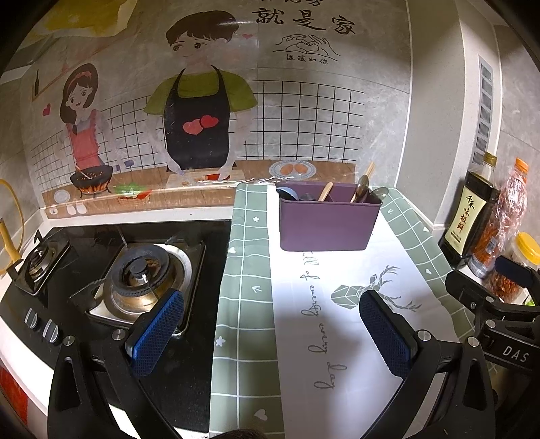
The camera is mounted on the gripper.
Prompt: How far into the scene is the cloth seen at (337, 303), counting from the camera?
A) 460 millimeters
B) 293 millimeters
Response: B

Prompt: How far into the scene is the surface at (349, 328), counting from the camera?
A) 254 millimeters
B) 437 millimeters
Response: A

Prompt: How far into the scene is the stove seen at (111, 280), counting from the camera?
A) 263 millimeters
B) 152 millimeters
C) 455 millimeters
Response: A

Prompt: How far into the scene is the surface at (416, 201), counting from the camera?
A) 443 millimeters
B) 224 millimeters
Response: A

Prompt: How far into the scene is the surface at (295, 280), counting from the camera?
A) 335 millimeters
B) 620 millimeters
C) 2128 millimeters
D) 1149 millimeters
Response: A

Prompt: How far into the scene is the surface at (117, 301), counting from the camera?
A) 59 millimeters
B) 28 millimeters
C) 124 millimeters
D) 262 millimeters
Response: D

